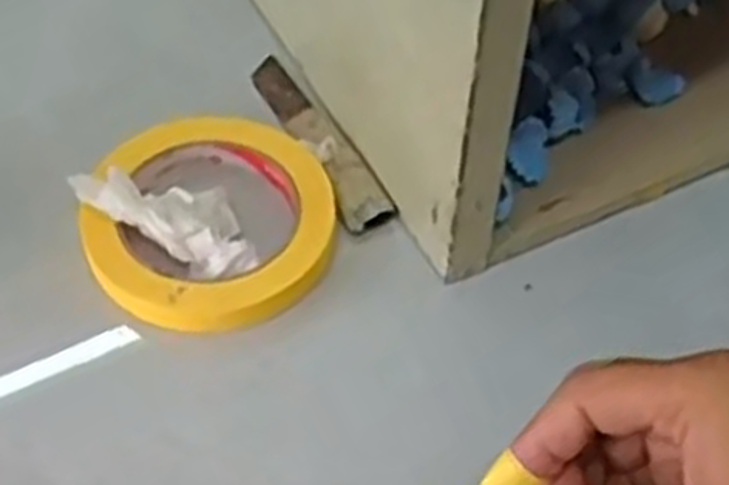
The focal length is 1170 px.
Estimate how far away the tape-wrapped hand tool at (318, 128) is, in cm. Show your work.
Edge pixels: (267, 56), (375, 226)
Real size across the view: about 9.5 cm
Size in pixels = sqrt((375 - 267)^2 + (226 - 56)^2) = 201 px
Distance = focal length * real size / size in pixels = 1170 * 9.5 / 201 = 55.3 cm
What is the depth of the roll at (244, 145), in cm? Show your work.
Edge pixels: (77, 223), (337, 223)
Real size across the view: about 11.4 cm
Size in pixels = 337 - 77 = 260 px
Distance = focal length * real size / size in pixels = 1170 * 11.4 / 260 = 51.3 cm
